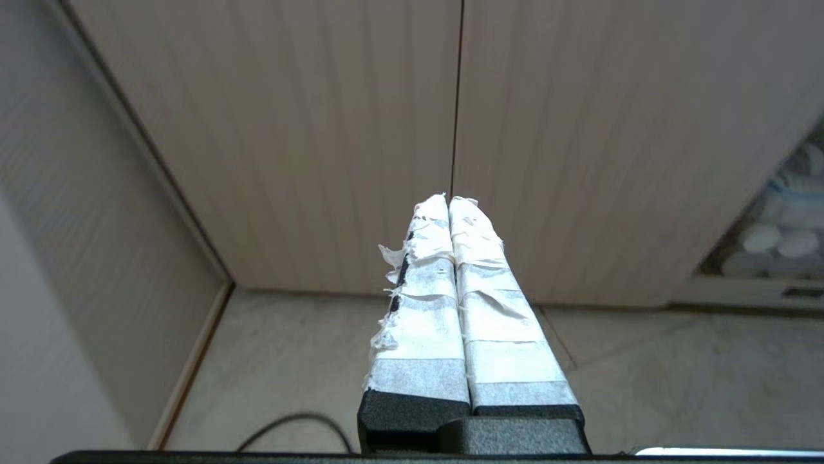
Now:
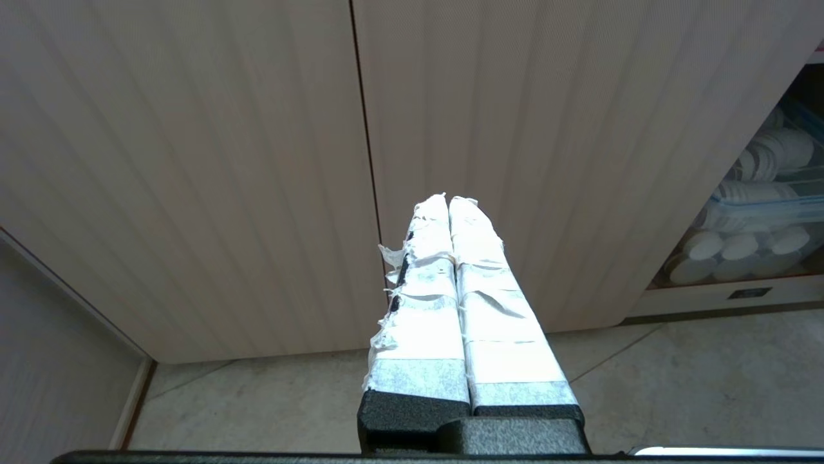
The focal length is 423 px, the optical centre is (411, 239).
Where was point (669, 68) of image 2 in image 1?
[740, 40]
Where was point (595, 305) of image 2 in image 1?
[642, 282]
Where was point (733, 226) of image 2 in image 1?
[793, 219]
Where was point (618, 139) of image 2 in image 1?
[683, 107]
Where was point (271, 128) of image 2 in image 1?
[379, 68]
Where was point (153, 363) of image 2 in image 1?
[232, 286]
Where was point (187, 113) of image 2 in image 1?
[314, 48]
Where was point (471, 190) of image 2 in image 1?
[540, 145]
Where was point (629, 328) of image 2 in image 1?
[674, 315]
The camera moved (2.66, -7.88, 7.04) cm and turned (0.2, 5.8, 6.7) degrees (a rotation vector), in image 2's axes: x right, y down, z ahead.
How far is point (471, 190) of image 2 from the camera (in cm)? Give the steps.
Same point in image 1: (540, 145)
Lens distortion: small
Corrected for the turn = (540, 145) rotated by (-0.2, -5.8, -6.7) degrees = (483, 137)
Shift in y = 137 - 190 = -53 px
Pixels from centre = 137 - 239 = -102 px
Depth = (focal length × move down - pixels from centre × move ahead) / shift = (423 × (-7.88) - (-102) × 7.04) / (-53) = (-3333.24 - (-718.08)) / (-53) = -2615.16 / (-53) = 49.3 cm
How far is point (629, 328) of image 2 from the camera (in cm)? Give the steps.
Same point in image 1: (674, 315)
Lens distortion: small
Corrected for the turn = (674, 315) rotated by (-0.2, -5.8, -6.7) degrees = (625, 285)
Shift in y = 285 - 328 = -43 px
Pixels from centre = 285 - 239 = 46 px
Depth = (focal length × move down - pixels from centre × move ahead) / shift = (423 × (-7.88) - 46 × 7.04) / (-43) = (-3333.24 - 323.84) / (-43) = -3657.08 / (-43) = 85.0 cm
